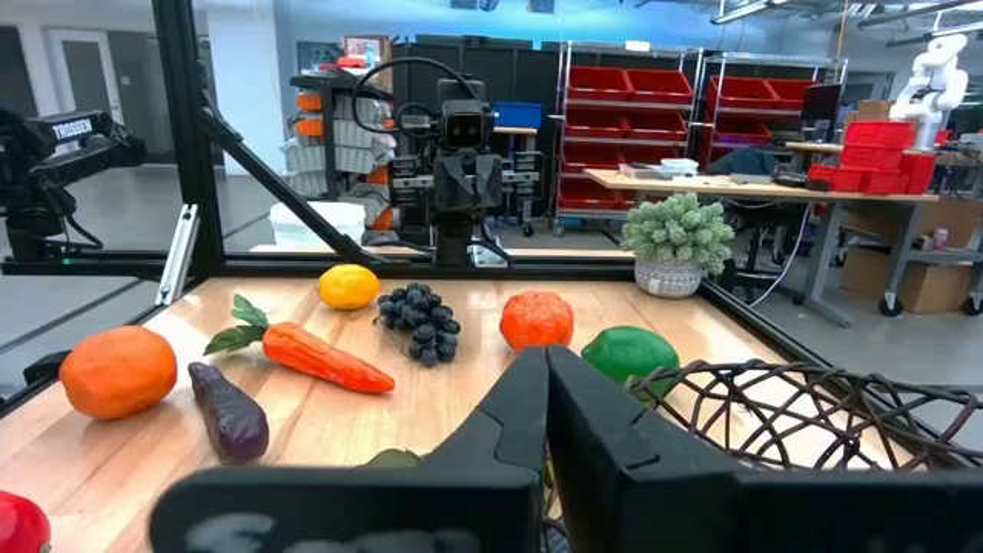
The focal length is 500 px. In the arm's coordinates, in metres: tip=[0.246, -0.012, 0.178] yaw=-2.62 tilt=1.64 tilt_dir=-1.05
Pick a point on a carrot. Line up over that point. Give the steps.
Carrot: pixel (295, 347)
Where the gripper would land: below the picture
Gap right in the picture ≈ -0.193 m
Gap up in the picture ≈ 0.325 m
Picture right, in the arm's axes = (cos(yaw), sin(yaw)) = (cos(-2.62), sin(-2.62)) = (-0.867, -0.498)
Picture up, in the arm's axes = (-sin(yaw), cos(yaw)) = (0.498, -0.867)
Move = gap right * picture right + gap up * picture up = -0.193 * (-0.867, -0.498) + 0.325 * (0.498, -0.867) = (0.329, -0.186) m
New position = tip + move = (0.246, -0.012) + (0.329, -0.186) = (0.575, -0.198) m
Distance to move = sqrt(0.329^2 + (-0.186)^2) = 0.378 m
Already lined up (within 0.02 m)? 0.378 >= 0.02, so no
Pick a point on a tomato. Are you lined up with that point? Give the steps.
Tomato: pixel (25, 529)
Where the gripper would land: below the picture
Gap right in the picture ≈ -0.238 m
Gap up in the picture ≈ 0.098 m
Picture right, in the arm's axes = (cos(yaw), sin(yaw)) = (cos(-2.62), sin(-2.62)) = (-0.867, -0.498)
Picture up, in the arm's axes = (-sin(yaw), cos(yaw)) = (0.498, -0.867)
Move = gap right * picture right + gap up * picture up = -0.238 * (-0.867, -0.498) + 0.098 * (0.498, -0.867) = (0.255, 0.034) m
New position = tip + move = (0.246, -0.012) + (0.255, 0.034) = (0.501, 0.022) m
Distance to move = sqrt(0.255^2 + 0.034^2) = 0.257 m
Lined up (within 0.02 m)? 0.257 >= 0.02, so no
